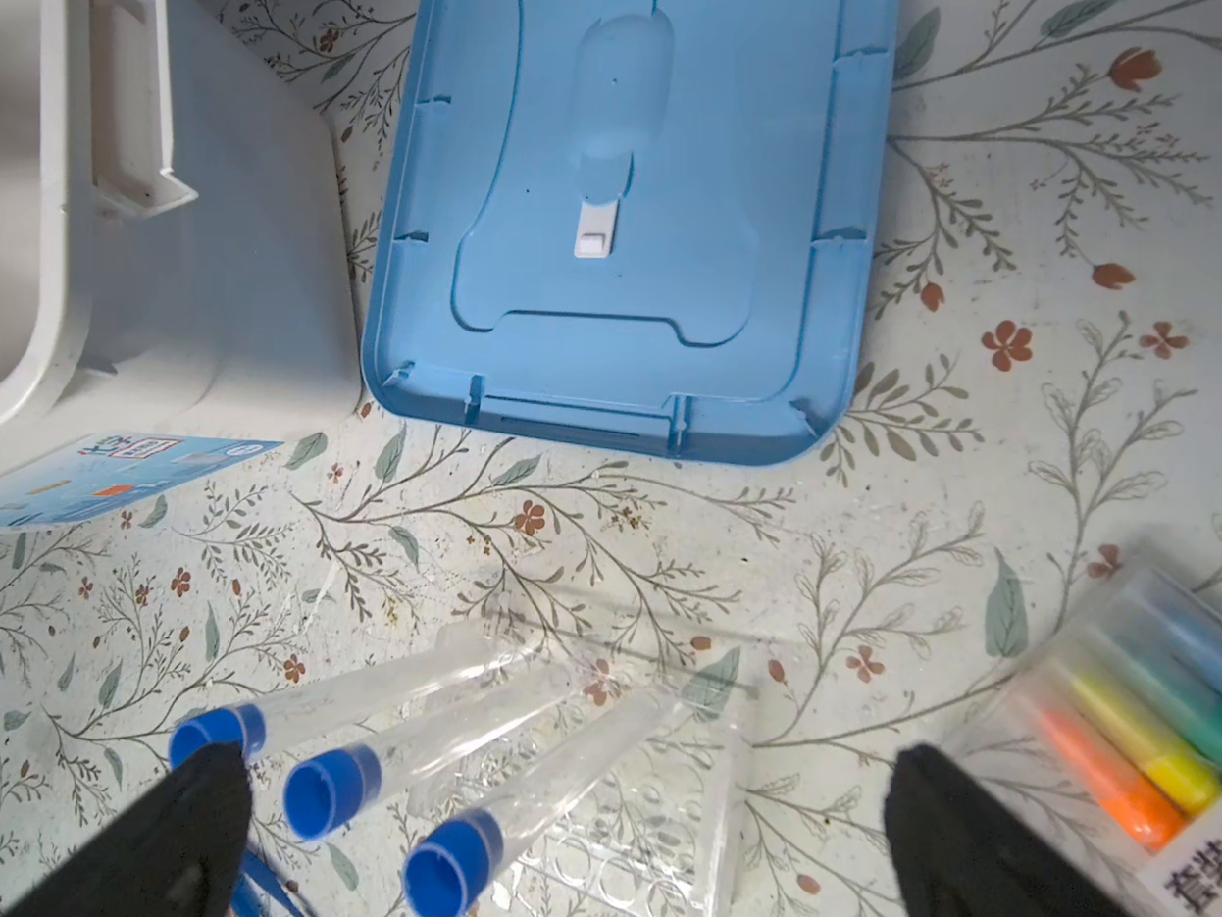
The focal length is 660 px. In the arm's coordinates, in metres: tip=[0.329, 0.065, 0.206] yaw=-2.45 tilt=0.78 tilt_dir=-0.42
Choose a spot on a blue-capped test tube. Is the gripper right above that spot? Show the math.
Blue-capped test tube: pixel (371, 770)
Going straight down, the gripper lands at: (752, 635)
Gap right in the image ≈ -0.070 m
Gap up in the image ≈ -0.017 m
Image right, in the arm's axes = (cos(yaw), sin(yaw)) = (cos(-2.45), sin(-2.45)) = (-0.770, -0.638)
Image up, in the arm's axes = (-sin(yaw), cos(yaw)) = (0.638, -0.770)
Move = gap right × image right + gap up × image up = -0.070 × (-0.770, -0.638) + (-0.017) × (0.638, -0.770) = (0.043, 0.058) m
Goal = tip + move = (0.329, 0.065) + (0.043, 0.058) = (0.372, 0.123) m
Distance to move = √(0.043² + 0.058²) = 0.072 m
Lined up (within 0.02 m)? 0.072 ≥ 0.02, so no
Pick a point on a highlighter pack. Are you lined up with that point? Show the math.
Highlighter pack: pixel (1201, 782)
Going straight down, the gripper lands at: (752, 635)
Gap right in the image ≈ 0.132 m
Gap up in the image ≈ -0.032 m
Image right, in the arm's axes = (cos(yaw), sin(yaw)) = (cos(-2.45), sin(-2.45)) = (-0.770, -0.638)
Image up, in the arm's axes = (-sin(yaw), cos(yaw)) = (0.638, -0.770)
Move = gap right × image right + gap up × image up = 0.132 × (-0.770, -0.638) + (-0.032) × (0.638, -0.770) = (-0.122, -0.060) m
Goal = tip + move = (0.329, 0.065) + (-0.122, -0.060) = (0.207, 0.005) m
Distance to move = √((-0.122)² + (-0.060)²) = 0.136 m
Lined up (within 0.02 m)? 0.136 ≥ 0.02, so no
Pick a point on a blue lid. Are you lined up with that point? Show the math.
Blue lid: pixel (658, 25)
Going straight down, the gripper lands at: (752, 635)
Gap right in the image ≈ -0.026 m
Gap up in the image ≈ 0.267 m
Image right, in the arm's axes = (cos(yaw), sin(yaw)) = (cos(-2.45), sin(-2.45)) = (-0.770, -0.638)
Image up, in the arm's axes = (-sin(yaw), cos(yaw)) = (0.638, -0.770)
Move = gap right × image right + gap up × image up = -0.026 × (-0.770, -0.638) + 0.267 × (0.638, -0.770) = (0.190, -0.189) m
Goal = tip + move = (0.329, 0.065) + (0.190, -0.189) = (0.519, -0.124) m
Distance to move = √(0.190² + (-0.189)²) = 0.268 m
Lined up (within 0.02 m)? 0.268 ≥ 0.02, so no
